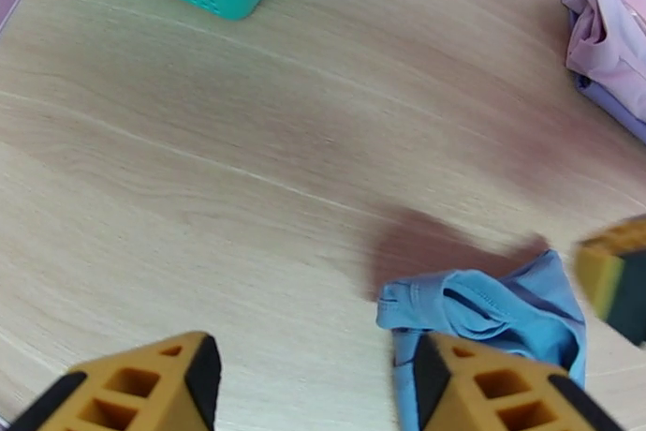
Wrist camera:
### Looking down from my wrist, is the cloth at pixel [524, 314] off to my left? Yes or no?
no

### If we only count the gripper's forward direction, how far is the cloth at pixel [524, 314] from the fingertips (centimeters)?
8.8

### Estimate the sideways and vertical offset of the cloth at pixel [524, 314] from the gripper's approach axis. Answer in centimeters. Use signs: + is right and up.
[14.0, -10.8]

